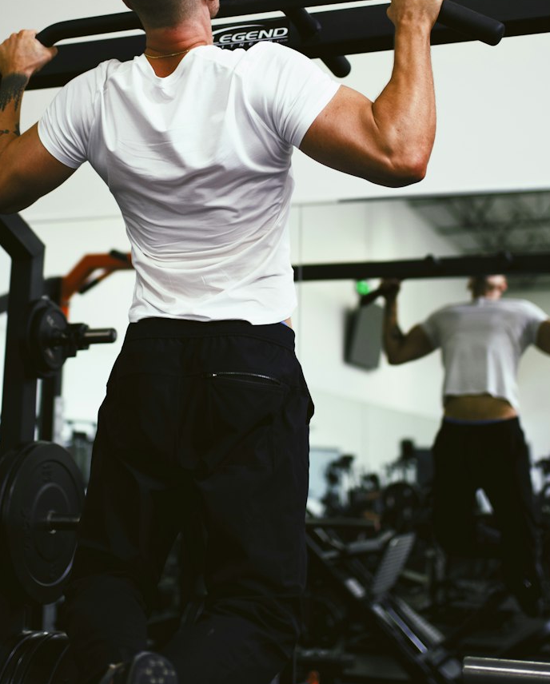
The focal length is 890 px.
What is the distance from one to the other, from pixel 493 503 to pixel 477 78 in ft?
5.61

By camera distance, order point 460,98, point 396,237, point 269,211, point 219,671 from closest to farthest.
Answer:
point 219,671
point 269,211
point 460,98
point 396,237

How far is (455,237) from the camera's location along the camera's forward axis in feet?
12.8

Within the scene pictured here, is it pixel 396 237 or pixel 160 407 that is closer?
pixel 160 407

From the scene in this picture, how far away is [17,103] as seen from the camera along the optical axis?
60.3 inches

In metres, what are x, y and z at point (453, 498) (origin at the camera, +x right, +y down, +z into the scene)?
(0.75, 0.66, 3.83)

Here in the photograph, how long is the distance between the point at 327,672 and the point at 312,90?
2.60 meters

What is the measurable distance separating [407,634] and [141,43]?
9.54 ft

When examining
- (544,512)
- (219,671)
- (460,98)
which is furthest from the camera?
(544,512)

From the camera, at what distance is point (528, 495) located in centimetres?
374

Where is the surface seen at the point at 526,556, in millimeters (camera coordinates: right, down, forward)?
(1007, 860, 3662)

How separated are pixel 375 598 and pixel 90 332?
2.13m

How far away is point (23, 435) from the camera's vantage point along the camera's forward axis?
7.10ft

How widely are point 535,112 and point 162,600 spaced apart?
2.89 m

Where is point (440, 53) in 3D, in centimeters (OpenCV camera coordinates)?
(60, -104, 323)

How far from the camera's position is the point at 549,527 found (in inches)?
171

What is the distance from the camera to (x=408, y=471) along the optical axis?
4.97 meters

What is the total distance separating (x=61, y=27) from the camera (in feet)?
5.36

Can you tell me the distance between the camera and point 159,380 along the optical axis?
1214 mm

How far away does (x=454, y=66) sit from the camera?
3222mm

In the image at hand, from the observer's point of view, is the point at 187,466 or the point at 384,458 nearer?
the point at 187,466

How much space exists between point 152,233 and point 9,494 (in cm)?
87

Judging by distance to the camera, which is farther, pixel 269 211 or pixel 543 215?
pixel 543 215
